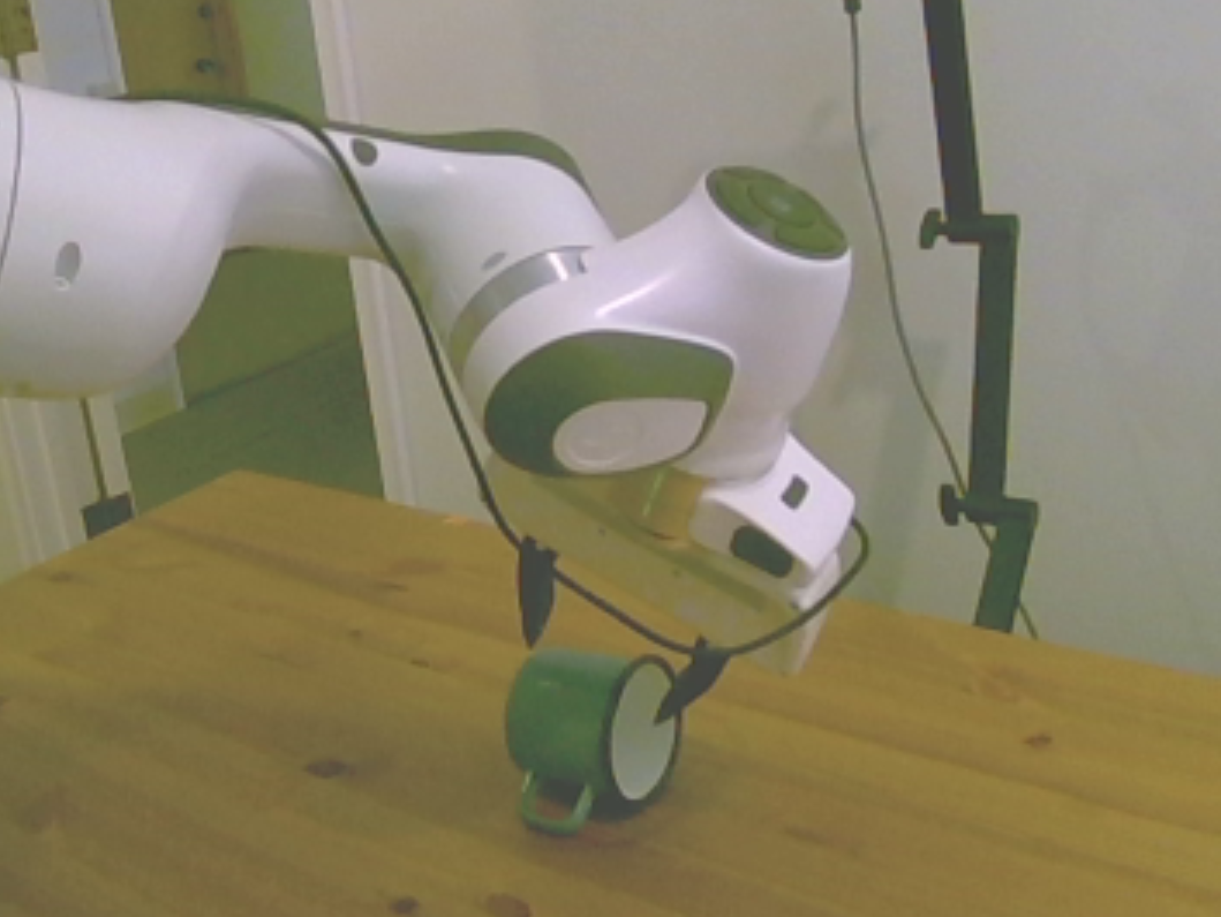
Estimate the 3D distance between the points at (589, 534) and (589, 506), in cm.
1.7
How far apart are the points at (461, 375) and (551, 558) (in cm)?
21.2
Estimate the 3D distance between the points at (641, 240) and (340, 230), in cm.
13.5
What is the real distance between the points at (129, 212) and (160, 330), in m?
0.04
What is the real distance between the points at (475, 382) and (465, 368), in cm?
1.2
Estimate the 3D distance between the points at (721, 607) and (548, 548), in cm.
10.6
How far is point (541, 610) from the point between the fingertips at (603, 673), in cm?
5.7
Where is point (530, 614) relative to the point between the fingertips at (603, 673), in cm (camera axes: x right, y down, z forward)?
-4.4, -3.6, -0.7
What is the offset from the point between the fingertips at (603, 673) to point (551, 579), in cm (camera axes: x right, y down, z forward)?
-3.3, -6.2, -3.2
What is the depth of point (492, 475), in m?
0.75
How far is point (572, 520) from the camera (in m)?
0.73
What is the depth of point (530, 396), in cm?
55.6
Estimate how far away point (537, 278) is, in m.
0.57
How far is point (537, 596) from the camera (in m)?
0.79
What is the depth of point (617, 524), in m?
0.71
